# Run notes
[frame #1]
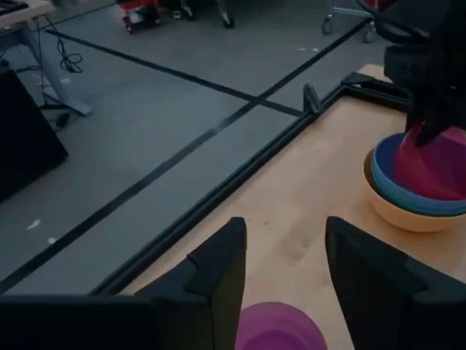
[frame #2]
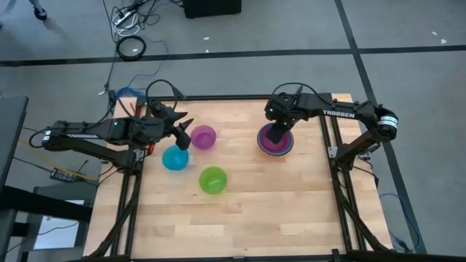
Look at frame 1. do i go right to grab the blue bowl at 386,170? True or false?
True
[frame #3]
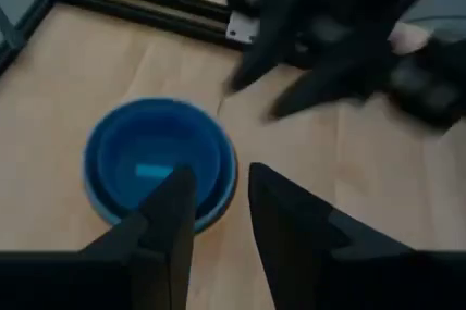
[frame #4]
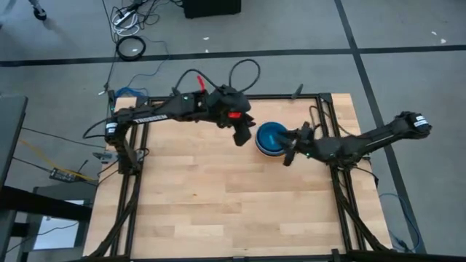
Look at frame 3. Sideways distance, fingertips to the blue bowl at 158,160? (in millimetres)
51 millimetres left
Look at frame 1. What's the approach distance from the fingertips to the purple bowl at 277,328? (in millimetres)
188 millimetres
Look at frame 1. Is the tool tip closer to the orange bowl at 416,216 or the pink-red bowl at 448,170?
The orange bowl
